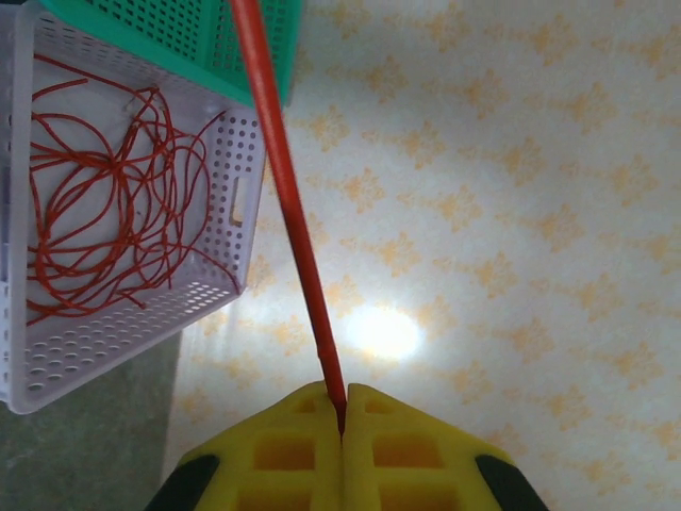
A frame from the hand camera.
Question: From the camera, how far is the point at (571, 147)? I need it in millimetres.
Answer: 488 millimetres, roughly.

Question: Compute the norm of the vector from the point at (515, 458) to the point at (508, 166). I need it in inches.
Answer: Roughly 14.6 inches.

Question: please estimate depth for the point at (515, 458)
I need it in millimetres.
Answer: Around 532 millimetres.

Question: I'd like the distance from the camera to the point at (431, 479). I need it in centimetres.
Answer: 5.8 centimetres, roughly.

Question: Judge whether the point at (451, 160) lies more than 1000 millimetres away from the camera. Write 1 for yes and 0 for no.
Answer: 0

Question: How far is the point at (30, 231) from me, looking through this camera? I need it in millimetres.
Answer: Its depth is about 331 millimetres.

